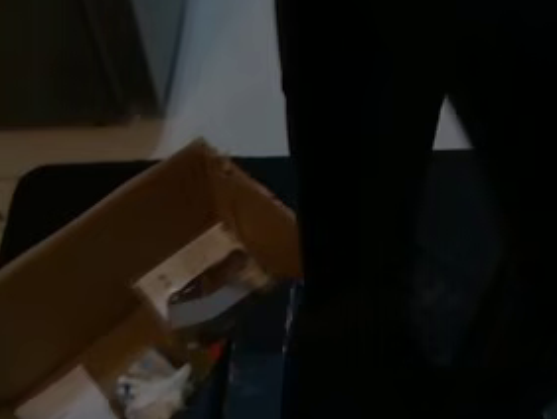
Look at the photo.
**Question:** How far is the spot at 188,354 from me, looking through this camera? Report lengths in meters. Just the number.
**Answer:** 0.672

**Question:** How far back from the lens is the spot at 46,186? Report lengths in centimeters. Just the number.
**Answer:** 83.6

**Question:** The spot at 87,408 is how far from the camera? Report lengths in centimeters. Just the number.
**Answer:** 66.2

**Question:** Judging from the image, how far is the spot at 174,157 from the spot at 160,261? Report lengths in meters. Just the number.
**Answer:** 0.109

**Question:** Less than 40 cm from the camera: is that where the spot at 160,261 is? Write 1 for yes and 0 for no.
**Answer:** 0

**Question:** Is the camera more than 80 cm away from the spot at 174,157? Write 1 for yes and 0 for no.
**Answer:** 0

